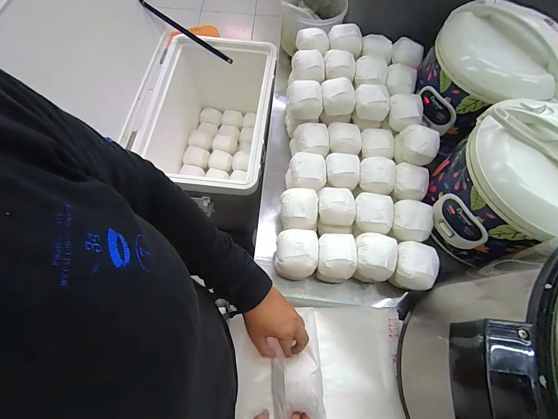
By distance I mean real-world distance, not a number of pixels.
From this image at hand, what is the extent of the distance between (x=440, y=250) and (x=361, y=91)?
36.8 cm

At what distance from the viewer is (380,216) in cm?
54.1

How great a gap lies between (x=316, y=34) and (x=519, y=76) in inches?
16.18

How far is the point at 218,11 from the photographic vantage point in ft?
7.561

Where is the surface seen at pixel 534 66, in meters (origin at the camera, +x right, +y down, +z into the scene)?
(0.455, -0.255, 0.518)

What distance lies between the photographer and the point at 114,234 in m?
0.184

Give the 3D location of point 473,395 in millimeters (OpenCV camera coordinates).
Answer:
(227, 216, 338)

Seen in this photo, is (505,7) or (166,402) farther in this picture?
(505,7)

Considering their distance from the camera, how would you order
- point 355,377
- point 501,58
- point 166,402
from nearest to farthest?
point 166,402, point 355,377, point 501,58

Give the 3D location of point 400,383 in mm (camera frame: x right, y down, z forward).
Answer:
(209, 297, 498)

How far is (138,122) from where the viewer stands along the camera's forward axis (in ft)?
2.519

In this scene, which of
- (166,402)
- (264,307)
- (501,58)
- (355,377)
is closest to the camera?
(166,402)

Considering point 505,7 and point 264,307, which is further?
point 505,7

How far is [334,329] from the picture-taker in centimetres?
52.6

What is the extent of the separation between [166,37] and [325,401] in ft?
3.195

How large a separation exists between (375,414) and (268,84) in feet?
2.568

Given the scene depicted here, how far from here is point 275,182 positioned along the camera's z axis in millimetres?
652

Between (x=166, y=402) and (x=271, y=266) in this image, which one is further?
(x=271, y=266)

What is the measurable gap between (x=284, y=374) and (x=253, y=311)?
0.385 feet

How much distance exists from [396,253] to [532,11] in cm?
54.0

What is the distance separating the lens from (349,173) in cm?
57.3

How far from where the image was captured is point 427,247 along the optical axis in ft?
1.722

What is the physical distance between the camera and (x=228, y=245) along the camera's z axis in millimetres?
436
